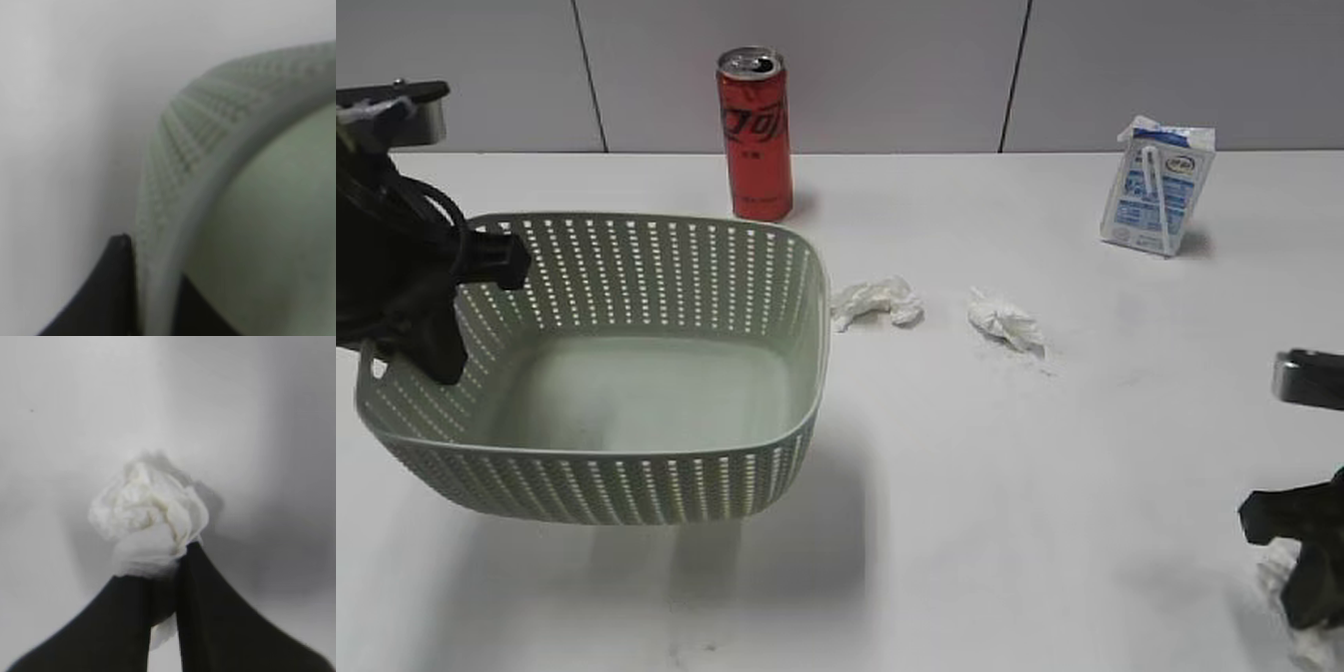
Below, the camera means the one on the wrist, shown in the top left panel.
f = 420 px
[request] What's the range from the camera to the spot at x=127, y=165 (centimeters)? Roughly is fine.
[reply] ~23 centimeters
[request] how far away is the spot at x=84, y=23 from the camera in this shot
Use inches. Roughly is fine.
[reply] ~8 inches
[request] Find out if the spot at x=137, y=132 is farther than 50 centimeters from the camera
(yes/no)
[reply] No
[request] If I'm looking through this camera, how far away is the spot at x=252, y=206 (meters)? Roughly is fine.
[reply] ~0.19 meters
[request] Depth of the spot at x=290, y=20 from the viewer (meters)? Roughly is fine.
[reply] ~0.22 meters
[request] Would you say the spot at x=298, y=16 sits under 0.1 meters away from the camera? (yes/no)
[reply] No
